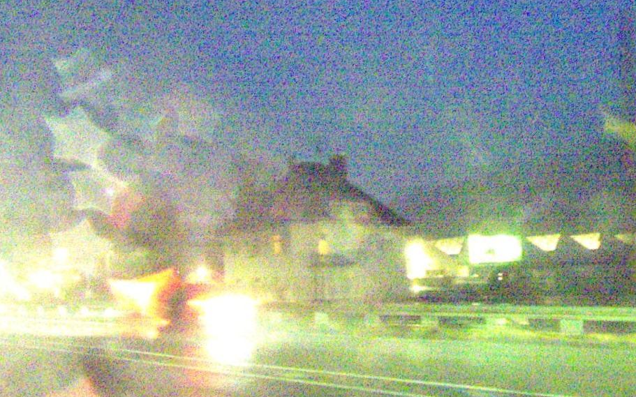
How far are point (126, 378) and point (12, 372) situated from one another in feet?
8.84

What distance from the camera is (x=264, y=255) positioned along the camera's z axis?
206ft

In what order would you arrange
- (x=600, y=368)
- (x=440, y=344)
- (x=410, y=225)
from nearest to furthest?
1. (x=600, y=368)
2. (x=440, y=344)
3. (x=410, y=225)

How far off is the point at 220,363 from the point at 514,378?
5732mm

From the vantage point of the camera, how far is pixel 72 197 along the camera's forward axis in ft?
106

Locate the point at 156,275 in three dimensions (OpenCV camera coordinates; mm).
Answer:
(-18317, 8741, 82344)

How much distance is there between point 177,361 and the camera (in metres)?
13.4

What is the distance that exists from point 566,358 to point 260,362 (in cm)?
559

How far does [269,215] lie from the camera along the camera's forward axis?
63804mm

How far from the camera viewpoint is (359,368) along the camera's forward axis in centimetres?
1143

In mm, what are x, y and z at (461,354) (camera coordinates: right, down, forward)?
(2716, 2862, 12760)

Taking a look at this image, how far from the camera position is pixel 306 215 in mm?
60924

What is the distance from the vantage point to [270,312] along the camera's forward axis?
55.4 feet

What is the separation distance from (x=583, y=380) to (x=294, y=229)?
165ft

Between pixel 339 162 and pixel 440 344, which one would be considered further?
pixel 339 162

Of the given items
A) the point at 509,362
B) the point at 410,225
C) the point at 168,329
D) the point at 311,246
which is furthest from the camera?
the point at 410,225

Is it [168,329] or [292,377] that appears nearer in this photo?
[292,377]

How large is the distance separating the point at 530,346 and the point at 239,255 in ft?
176

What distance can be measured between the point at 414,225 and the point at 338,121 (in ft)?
213

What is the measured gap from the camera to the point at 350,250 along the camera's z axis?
2470 inches

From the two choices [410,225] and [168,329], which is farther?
[410,225]

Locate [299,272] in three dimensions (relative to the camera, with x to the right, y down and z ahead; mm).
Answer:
(-1508, 6085, 59277)

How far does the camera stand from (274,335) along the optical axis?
51.6 feet
